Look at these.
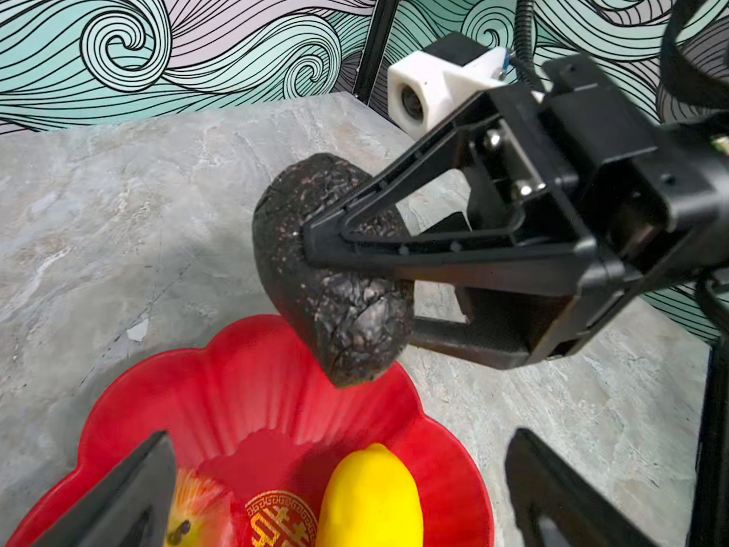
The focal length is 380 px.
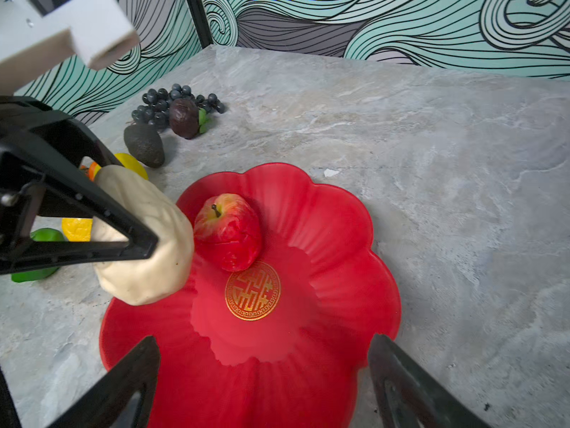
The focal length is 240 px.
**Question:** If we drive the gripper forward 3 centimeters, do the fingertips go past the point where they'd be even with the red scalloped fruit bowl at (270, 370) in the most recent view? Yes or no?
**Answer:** No

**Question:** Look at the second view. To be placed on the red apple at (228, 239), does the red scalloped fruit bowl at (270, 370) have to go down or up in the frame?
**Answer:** up

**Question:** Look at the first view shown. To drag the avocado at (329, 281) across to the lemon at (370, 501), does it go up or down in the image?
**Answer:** down

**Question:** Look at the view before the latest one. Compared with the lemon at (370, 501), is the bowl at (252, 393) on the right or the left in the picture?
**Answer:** left

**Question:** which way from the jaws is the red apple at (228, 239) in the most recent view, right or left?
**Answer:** left

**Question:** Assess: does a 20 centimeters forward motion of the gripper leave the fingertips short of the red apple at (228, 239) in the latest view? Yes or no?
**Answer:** No

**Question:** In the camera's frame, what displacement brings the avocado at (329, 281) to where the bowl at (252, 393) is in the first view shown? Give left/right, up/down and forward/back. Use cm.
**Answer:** left by 6.2 / down by 10.0 / forward by 16.1

